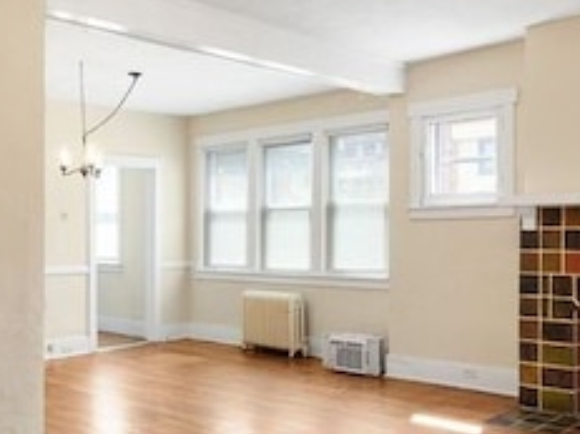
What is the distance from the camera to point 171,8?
14.4 feet

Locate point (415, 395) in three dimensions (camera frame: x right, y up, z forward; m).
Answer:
(0.95, -1.36, 5.46)

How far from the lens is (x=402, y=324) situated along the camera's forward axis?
241 inches

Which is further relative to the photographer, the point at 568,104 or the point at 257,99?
the point at 257,99

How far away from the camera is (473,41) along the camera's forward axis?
5.49 meters

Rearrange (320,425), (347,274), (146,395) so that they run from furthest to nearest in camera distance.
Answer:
(347,274), (146,395), (320,425)

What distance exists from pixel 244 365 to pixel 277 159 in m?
2.28

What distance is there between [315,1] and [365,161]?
2.65 m

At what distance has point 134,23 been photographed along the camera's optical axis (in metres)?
4.20

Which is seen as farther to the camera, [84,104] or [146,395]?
[84,104]

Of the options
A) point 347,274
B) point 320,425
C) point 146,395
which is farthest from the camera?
point 347,274

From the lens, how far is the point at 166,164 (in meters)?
8.47

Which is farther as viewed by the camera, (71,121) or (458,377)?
(71,121)

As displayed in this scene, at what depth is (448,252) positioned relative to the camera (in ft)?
19.2

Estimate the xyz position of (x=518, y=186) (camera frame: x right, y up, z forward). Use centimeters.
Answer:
(171, 21, 545)

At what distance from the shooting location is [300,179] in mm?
7629

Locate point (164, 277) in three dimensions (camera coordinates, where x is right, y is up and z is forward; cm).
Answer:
(-146, -72, 844)

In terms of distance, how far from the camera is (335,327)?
7.02 m

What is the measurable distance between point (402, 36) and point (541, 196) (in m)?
1.52

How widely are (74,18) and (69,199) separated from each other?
12.5ft

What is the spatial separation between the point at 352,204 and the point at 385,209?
0.41m

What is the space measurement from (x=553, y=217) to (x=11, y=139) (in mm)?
3454

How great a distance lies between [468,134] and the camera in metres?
5.90
